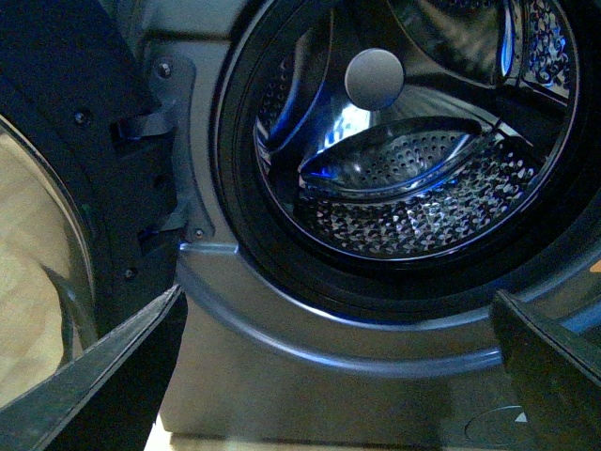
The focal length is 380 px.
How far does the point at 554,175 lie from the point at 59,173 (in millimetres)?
446

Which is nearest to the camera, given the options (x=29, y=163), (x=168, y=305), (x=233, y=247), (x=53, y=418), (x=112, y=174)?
(x=53, y=418)

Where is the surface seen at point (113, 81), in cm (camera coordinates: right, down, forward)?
(-11.2, -9.0, 22.3)

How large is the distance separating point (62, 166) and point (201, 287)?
0.690 feet

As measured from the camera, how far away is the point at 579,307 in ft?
1.32

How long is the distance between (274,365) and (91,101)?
0.35 metres

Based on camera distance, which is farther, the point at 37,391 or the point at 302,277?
the point at 302,277

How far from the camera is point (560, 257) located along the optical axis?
379 mm

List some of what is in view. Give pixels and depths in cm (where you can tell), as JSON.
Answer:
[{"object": "dark gasket", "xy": [249, 230], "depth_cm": 36.0}, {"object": "perforated steel drum", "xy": [413, 179]}]

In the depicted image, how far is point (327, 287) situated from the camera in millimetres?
414

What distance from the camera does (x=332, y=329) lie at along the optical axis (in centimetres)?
42.5

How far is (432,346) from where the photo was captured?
1.432 feet

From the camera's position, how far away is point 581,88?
1.123 feet

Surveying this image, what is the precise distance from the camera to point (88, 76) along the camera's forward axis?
0.21m

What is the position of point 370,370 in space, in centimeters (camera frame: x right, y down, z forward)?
(8.4, 16.6, 44.6)

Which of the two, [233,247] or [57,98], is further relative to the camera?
[233,247]

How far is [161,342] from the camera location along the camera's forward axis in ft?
0.27

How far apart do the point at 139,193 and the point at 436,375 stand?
1.283 ft
